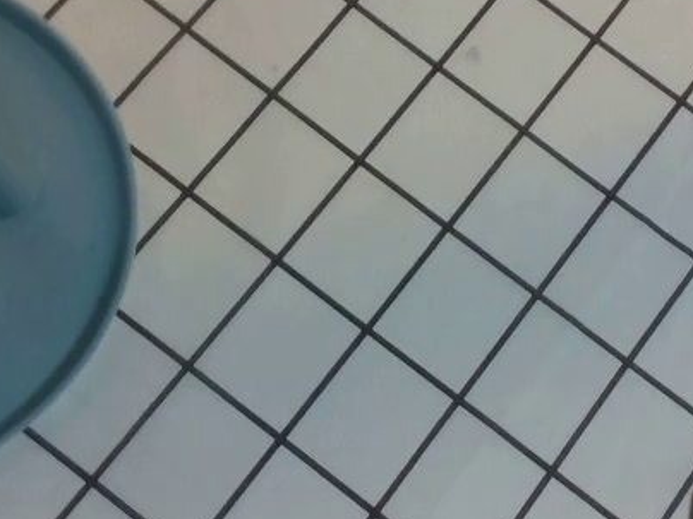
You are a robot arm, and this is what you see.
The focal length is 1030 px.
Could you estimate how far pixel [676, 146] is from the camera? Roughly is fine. Approximately 388 millimeters.
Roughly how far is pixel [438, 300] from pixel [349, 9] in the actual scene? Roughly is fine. Approximately 117 millimeters.
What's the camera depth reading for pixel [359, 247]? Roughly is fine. Approximately 369 millimeters.
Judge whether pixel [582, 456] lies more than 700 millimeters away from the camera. No.
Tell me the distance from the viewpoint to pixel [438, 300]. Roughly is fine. Approximately 366 millimeters.
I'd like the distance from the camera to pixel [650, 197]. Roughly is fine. Approximately 382 millimeters.
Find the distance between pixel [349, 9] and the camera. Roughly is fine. Approximately 394 millimeters.
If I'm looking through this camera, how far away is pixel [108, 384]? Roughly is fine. Approximately 350 millimeters.
